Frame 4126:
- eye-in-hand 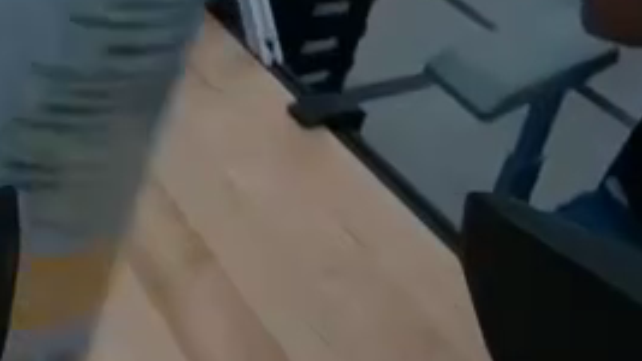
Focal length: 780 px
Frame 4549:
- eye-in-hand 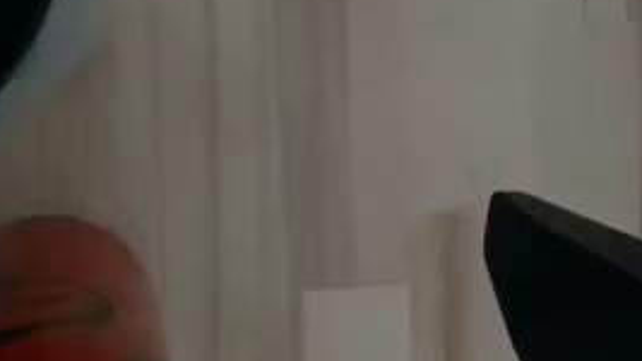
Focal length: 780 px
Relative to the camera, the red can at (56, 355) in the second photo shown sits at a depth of thirteen centimetres.
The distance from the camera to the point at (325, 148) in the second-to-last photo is fifty-nine centimetres.
